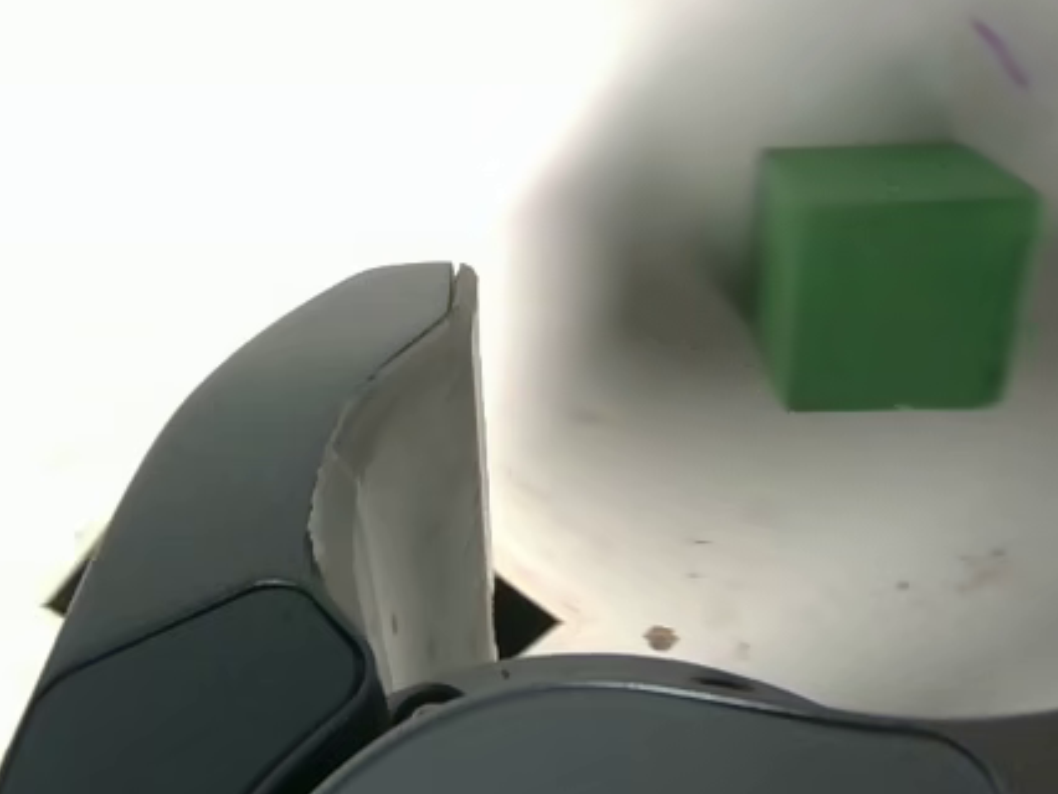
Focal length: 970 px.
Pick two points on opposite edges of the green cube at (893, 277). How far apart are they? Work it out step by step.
Actual size ≈ 5.1 cm
Edges: (892, 148), (896, 408)
Apparent size = √((896 - 892)² + (408 - 148)²) = 260 px
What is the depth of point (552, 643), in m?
0.26
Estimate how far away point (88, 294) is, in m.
0.23
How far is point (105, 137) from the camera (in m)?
0.21
